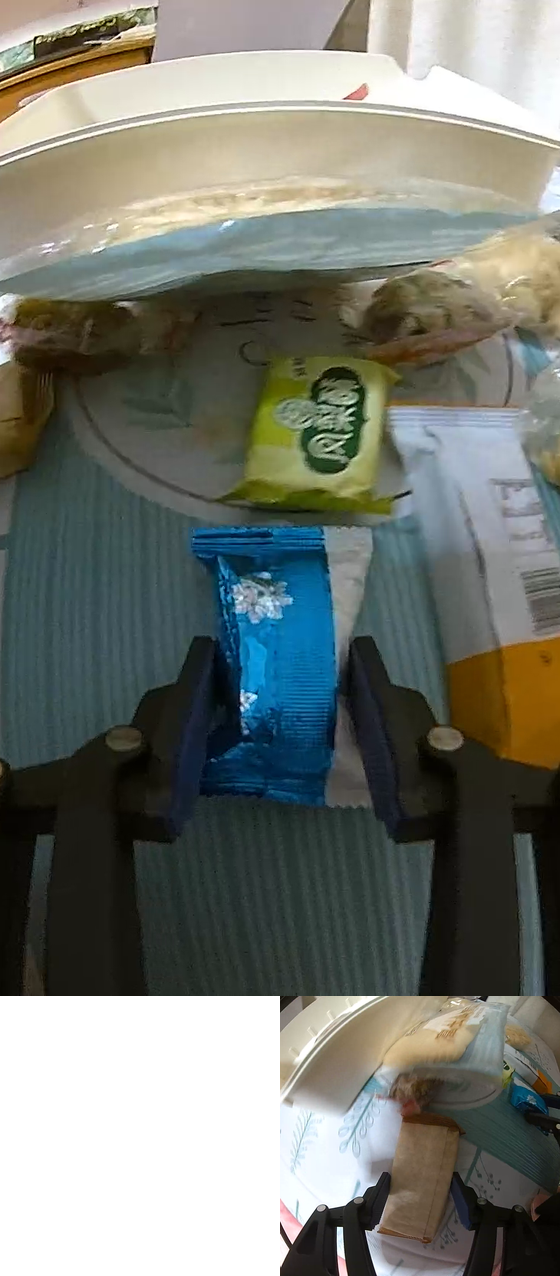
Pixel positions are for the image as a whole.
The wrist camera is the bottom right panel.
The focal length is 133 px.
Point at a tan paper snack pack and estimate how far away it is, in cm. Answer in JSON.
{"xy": [425, 1179], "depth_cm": 10.6}
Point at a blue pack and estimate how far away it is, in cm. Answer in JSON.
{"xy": [529, 1101], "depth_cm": 10.6}
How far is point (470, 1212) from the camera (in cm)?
6.9
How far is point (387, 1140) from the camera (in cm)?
12.8
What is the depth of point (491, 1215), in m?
0.061
